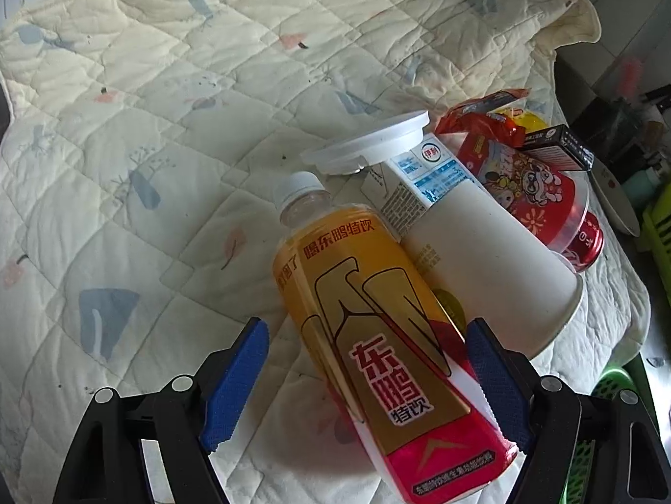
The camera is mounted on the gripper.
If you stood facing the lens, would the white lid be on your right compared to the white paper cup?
Yes.
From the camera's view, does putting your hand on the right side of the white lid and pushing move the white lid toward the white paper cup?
No.
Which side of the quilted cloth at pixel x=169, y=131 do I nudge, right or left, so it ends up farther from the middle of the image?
Right.
